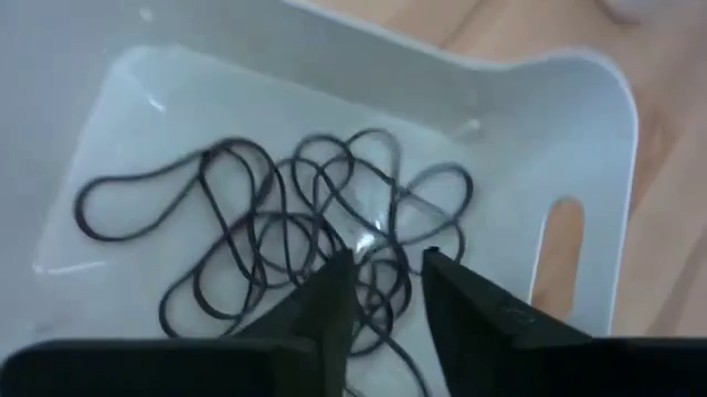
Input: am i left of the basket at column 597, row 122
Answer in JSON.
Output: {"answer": true}
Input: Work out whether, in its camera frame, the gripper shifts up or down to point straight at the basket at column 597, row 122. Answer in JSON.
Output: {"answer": "up"}
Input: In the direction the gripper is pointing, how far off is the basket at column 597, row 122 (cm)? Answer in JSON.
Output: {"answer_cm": 2.1}
